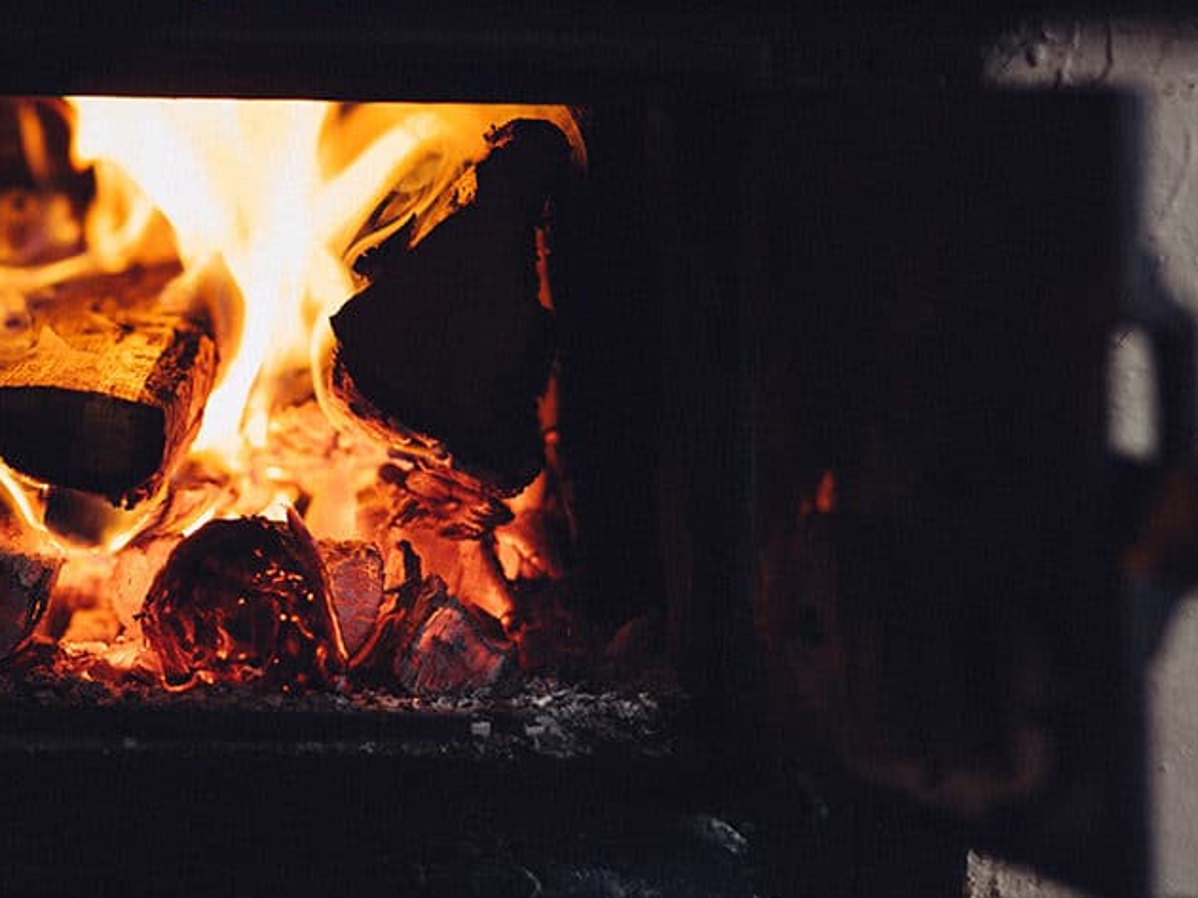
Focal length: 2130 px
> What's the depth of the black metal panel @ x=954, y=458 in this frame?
53.1 cm
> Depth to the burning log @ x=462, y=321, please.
63.3 cm
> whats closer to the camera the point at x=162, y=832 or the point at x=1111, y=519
the point at x=1111, y=519
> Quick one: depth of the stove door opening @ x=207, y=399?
67.9 cm
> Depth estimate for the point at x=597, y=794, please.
60.0 cm
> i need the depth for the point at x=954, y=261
53.3 cm
